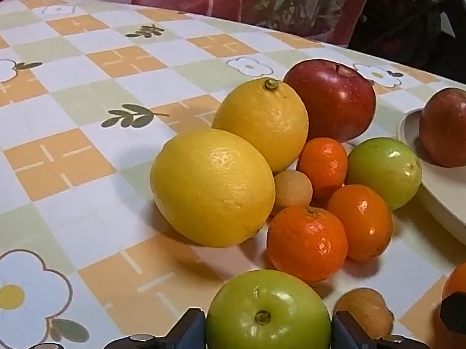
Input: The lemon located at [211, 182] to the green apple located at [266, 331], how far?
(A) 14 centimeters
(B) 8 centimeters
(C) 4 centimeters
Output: (B)
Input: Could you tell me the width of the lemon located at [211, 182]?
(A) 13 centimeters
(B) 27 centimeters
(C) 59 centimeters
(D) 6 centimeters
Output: (D)
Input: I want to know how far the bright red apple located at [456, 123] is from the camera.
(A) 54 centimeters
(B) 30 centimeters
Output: (B)
